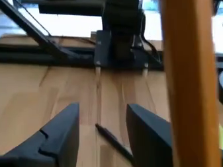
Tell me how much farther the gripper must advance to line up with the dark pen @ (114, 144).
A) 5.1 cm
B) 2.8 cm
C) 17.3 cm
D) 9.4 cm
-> C
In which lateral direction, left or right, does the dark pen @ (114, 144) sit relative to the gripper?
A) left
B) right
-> B
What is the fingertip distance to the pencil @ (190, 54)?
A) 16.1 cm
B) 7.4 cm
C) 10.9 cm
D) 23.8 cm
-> B
